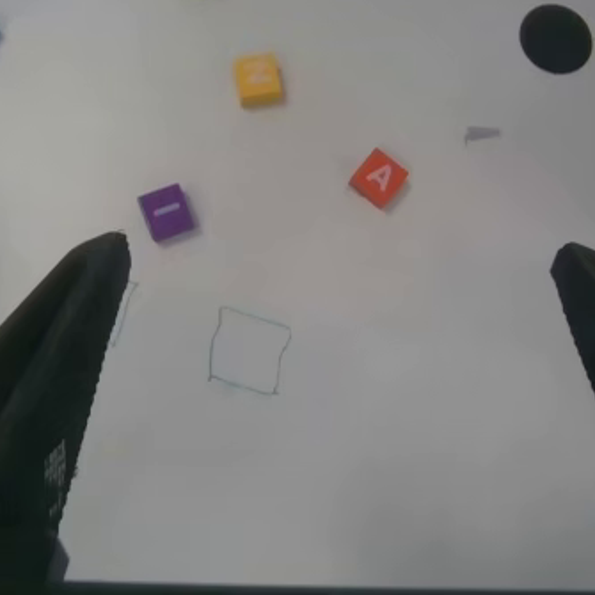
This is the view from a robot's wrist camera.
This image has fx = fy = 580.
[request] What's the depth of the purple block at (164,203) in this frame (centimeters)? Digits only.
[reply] 38.4
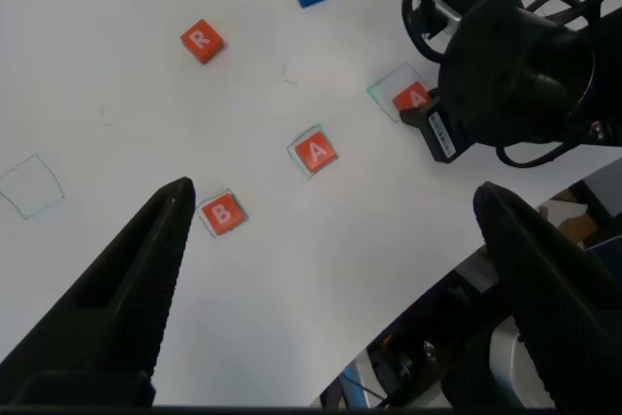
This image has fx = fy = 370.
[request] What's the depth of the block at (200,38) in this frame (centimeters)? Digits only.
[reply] 36.3
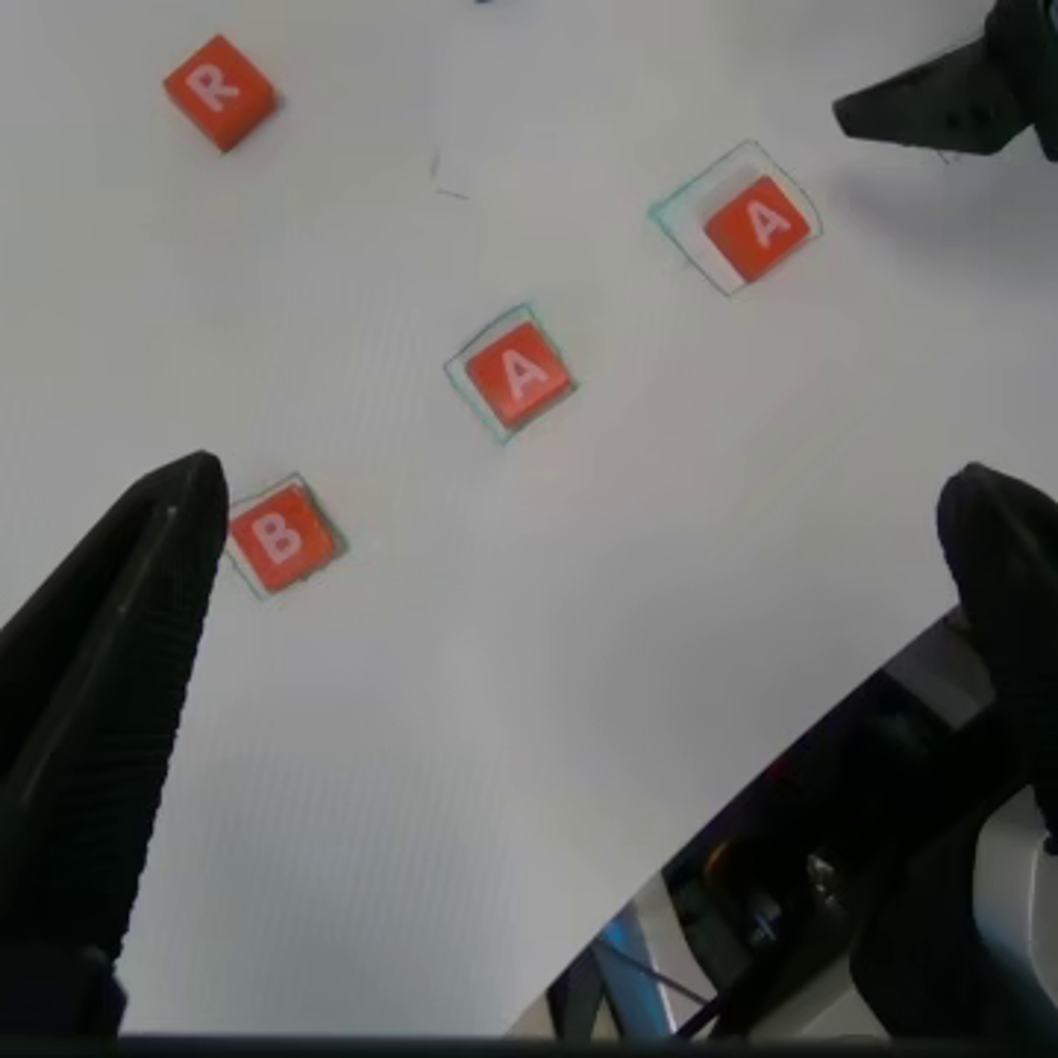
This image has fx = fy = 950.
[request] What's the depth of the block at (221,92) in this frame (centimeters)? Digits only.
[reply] 35.8
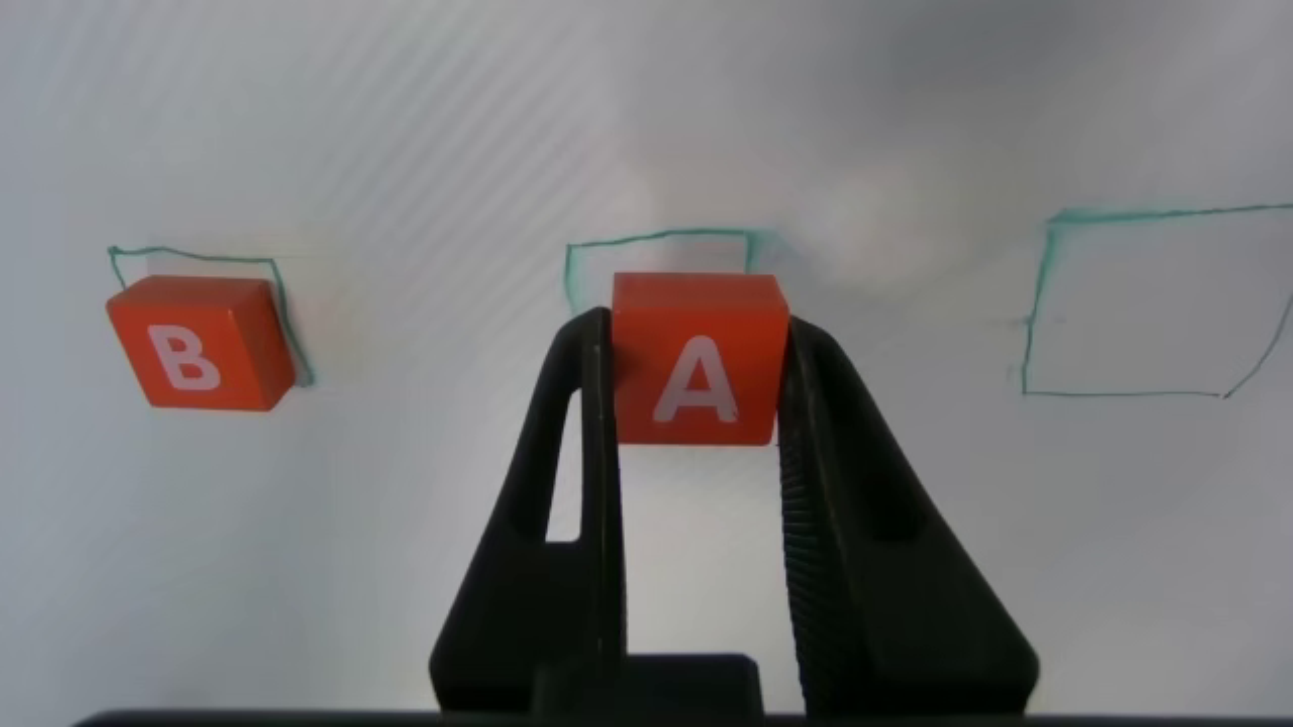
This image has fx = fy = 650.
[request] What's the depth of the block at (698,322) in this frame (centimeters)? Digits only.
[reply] 10.8
